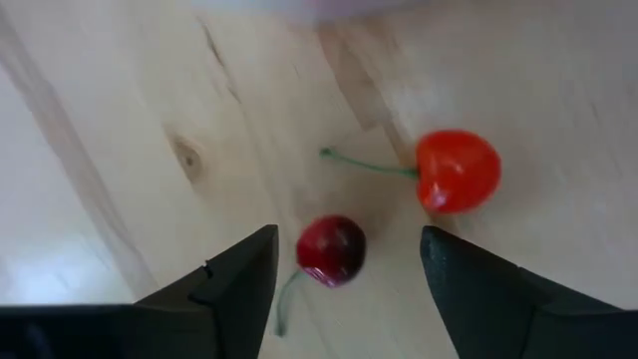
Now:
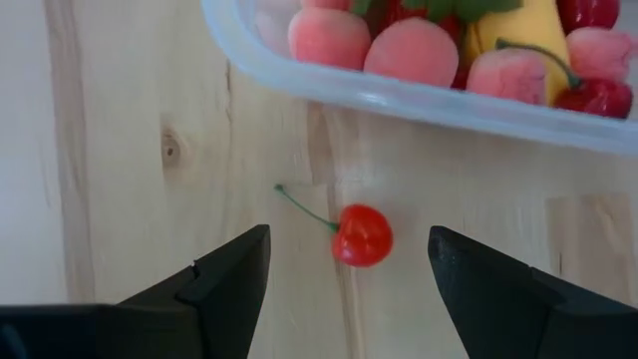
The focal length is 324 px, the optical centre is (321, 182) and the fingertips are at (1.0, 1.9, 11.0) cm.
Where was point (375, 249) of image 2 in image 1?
[479, 181]
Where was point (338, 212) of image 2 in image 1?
[411, 152]
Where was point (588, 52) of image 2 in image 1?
out of view
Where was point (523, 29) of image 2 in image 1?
out of view
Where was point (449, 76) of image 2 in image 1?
out of view
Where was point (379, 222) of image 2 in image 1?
[471, 145]
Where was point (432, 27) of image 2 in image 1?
out of view
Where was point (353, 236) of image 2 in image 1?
[442, 175]
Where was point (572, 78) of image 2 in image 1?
out of view
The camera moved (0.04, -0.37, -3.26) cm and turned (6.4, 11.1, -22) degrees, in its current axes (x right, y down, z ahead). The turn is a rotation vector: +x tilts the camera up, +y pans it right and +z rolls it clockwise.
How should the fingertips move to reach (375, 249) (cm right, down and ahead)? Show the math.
Same point in image 1: (479, 181)
Lens distortion: small
Without the rotation = (479, 181) rotated by (-6.4, -11.1, 22) degrees = (393, 260)
Disparity in x = 393 - 375 = 18 px
Pixels from centre = 393 - 321 = 72 px
Depth = (focal length * move right - pixels from centre * move ahead) / disparity = (324 * 0.04 - 72 * (-3.26)) / 18 = (12.96 - (-234.72)) / 18 = 247.68 / 18 = 13.8 cm
Right of the camera = (x - centre x) * depth / focal length = (375 - 321) * 13.8 / 324 = 2.3 cm
Down from the camera = (y - centre y) * depth / focal length = (249 - 182) * 13.8 / 324 = 2.9 cm
From the fingertips = (right, down, depth) - fingertips = (2.3, 2.9, 13.8) - (1.0, 1.9, 11.0) = (1.3, 1.0, 2.8) cm
Would the fingertips close on that exact spot? no
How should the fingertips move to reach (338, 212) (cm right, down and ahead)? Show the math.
Same point in image 1: (411, 152)
Lens distortion: small
Without the rotation = (411, 152) rotated by (-6.4, -11.1, 22) degrees = (345, 211)
Disparity in x = 345 - 338 = 7 px, too small to triangulate
Depth ≈ 14.6 cm
Right of the camera = (x - centre x) * depth / focal length = (338 - 321) * 14.6 / 324 = 0.8 cm
Down from the camera = (y - centre y) * depth / focal length = (212 - 182) * 14.6 / 324 = 1.4 cm
From the fingertips = (right, down, depth) - fingertips = (0.8, 1.4, 14.6) - (1.0, 1.9, 11.0) = (-0.2, -0.5, 3.6) cm
Would the fingertips close on that exact spot? no
